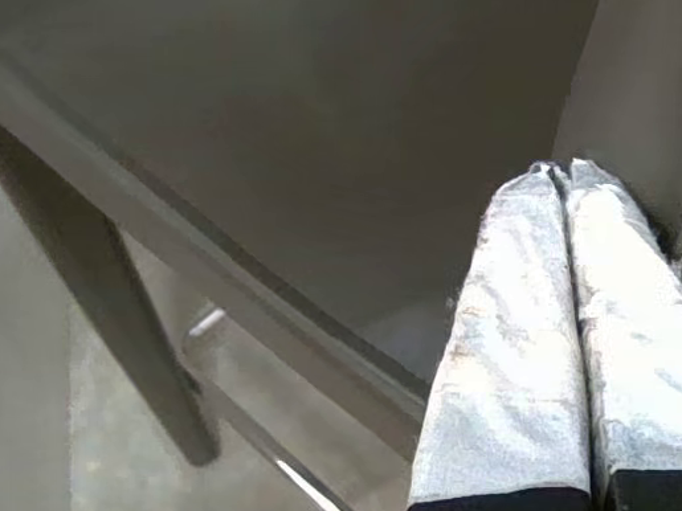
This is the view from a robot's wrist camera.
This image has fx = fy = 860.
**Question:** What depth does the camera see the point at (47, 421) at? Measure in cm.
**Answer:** That's 88cm.

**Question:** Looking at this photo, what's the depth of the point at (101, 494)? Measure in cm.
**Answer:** Looks like 88cm.

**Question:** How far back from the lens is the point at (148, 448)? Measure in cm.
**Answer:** Roughly 90cm from the viewpoint.

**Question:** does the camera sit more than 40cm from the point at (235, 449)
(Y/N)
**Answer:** Y.

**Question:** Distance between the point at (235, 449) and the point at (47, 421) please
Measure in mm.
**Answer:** Estimated: 176mm.

